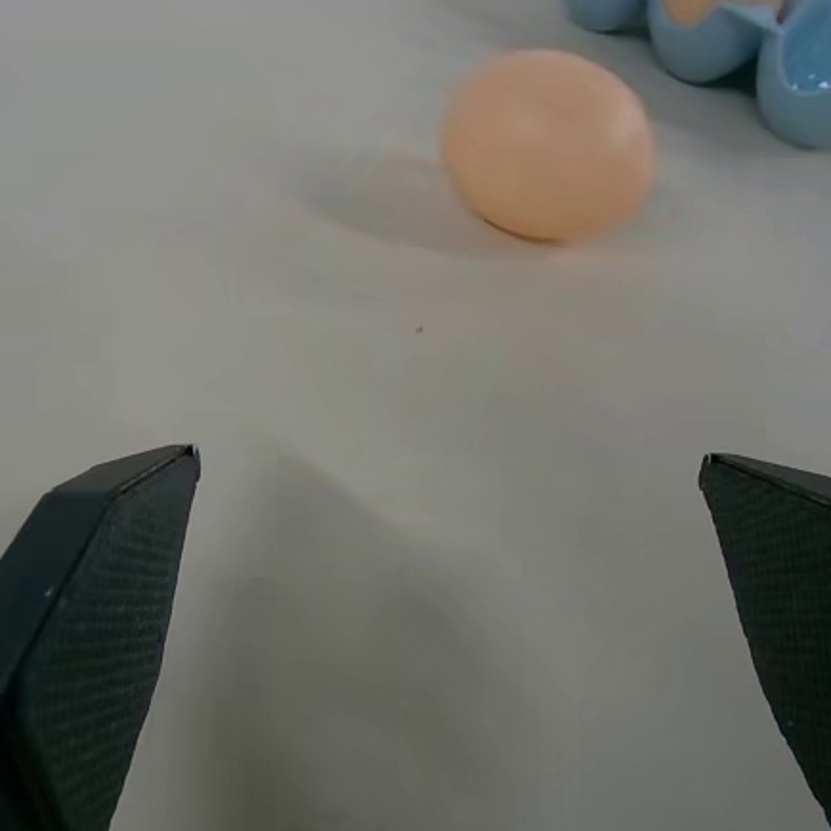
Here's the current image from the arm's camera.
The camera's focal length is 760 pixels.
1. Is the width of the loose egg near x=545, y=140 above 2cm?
Yes.
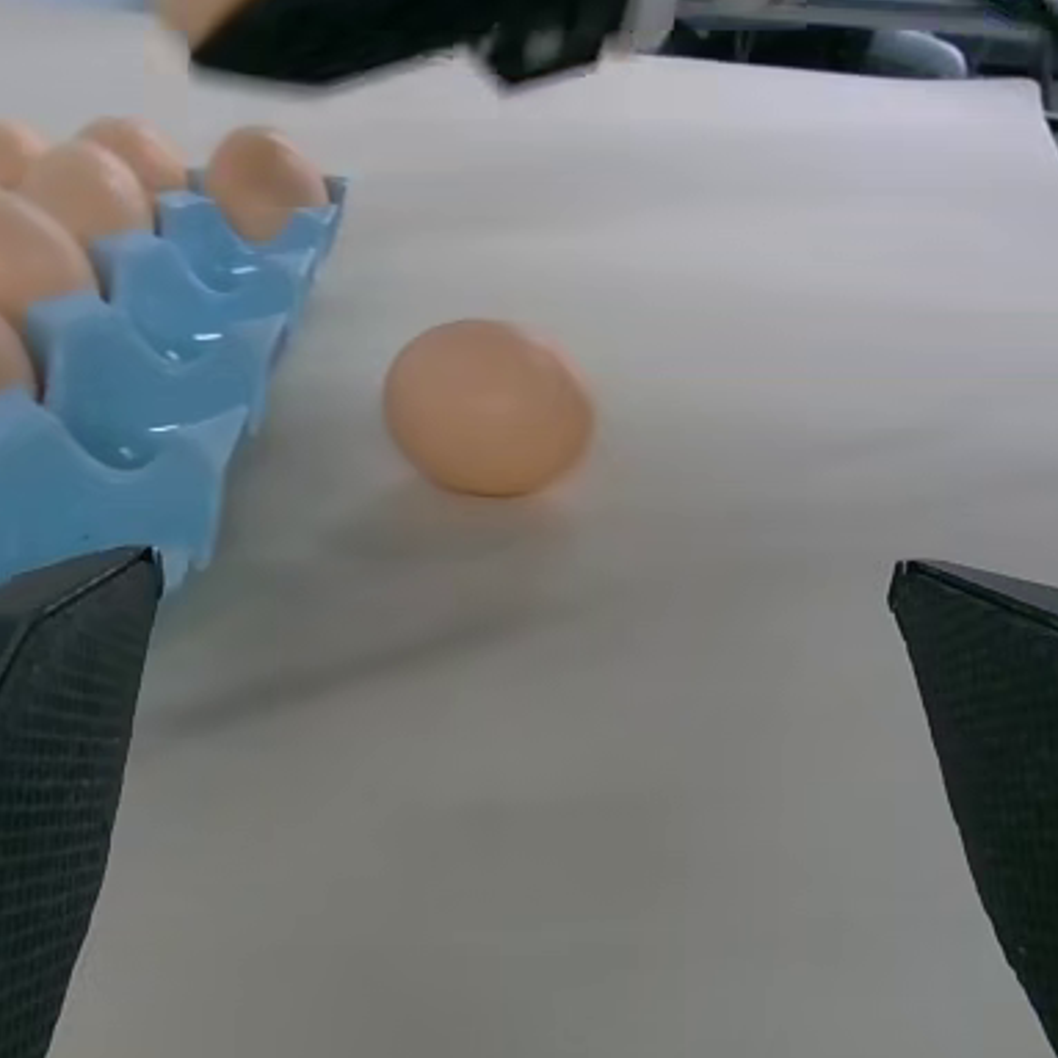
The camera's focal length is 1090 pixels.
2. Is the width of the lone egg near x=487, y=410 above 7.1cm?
No.
